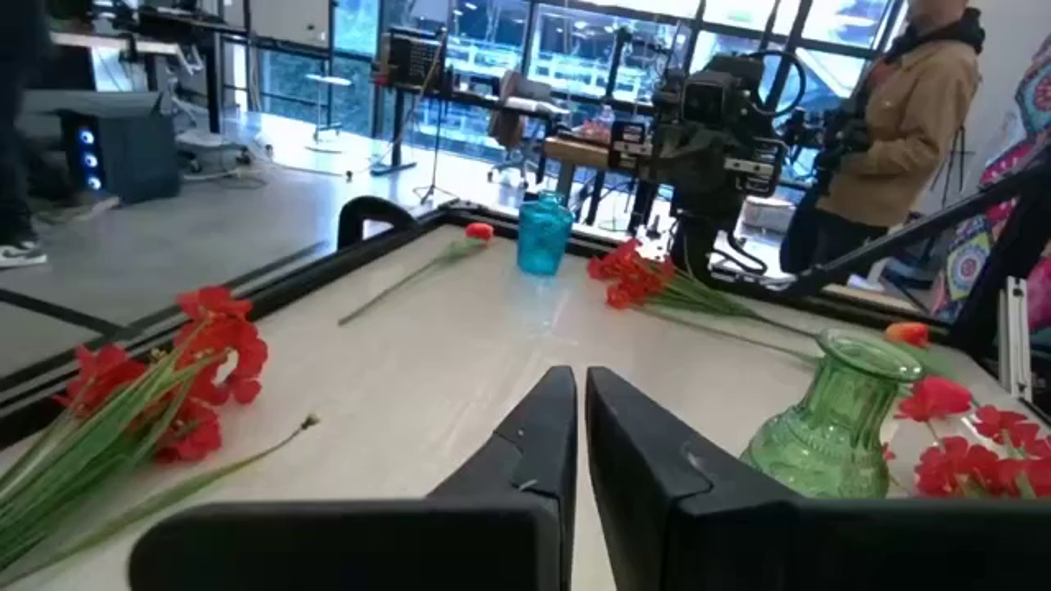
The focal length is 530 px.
Prompt: Which way should the wrist shift in the image, right or left, to go from hovering above the green vase near <815, 448> to hovering above the blue vase near <546, 219>?
Response: left

Prompt: Would the green vase near <815, 448> be on the right or left hand side of a person looking over the camera's shoulder?
Response: right

Prompt: To bring the camera into contact with one of the green vase near <815, 448> or the blue vase near <546, 219>, which needs more travel?
Response: the blue vase

Prompt: If someone wrongly assumed the green vase near <815, 448> and the blue vase near <546, 219> were equally far from the camera, would they overestimate or underestimate how big the green vase near <815, 448> is compared with the blue vase near <546, 219>?
Response: overestimate

Prompt: A horizontal line sweeps up the photo from the bottom edge. Which of the green vase near <815, 448> or the blue vase near <546, 219> does it touch first?
Response: the green vase

Prompt: Which is safer from a crop that removes the bottom part of the photo, the green vase near <815, 448> or the blue vase near <546, 219>?
Response: the blue vase

